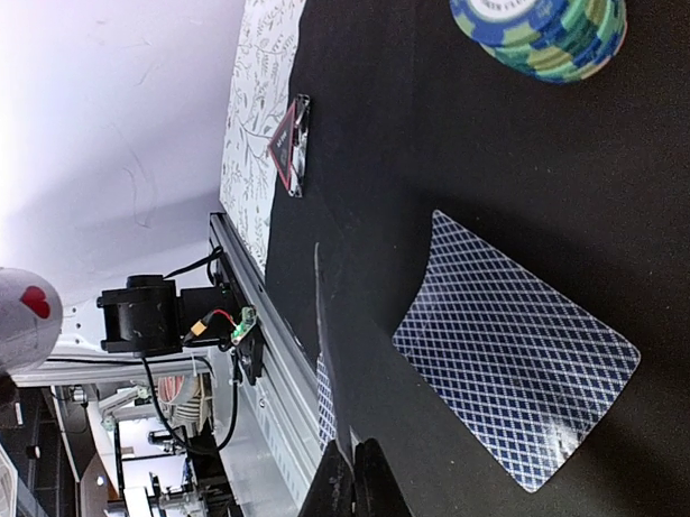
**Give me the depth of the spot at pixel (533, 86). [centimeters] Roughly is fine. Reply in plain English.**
The spot at pixel (533, 86) has a depth from the camera of 10 centimeters.

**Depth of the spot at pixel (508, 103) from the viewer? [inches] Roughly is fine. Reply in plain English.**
The distance from the camera to the spot at pixel (508, 103) is 4 inches.

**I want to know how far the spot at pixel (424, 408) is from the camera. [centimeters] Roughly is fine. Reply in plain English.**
The spot at pixel (424, 408) is at a depth of 15 centimeters.

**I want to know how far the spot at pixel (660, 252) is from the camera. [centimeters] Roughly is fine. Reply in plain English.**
Measured from the camera, the spot at pixel (660, 252) is 7 centimeters away.

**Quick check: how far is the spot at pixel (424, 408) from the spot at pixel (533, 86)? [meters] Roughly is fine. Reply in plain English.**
Straight-line distance, the spot at pixel (424, 408) to the spot at pixel (533, 86): 0.13 meters.

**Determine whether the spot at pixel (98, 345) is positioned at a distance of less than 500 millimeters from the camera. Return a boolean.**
True

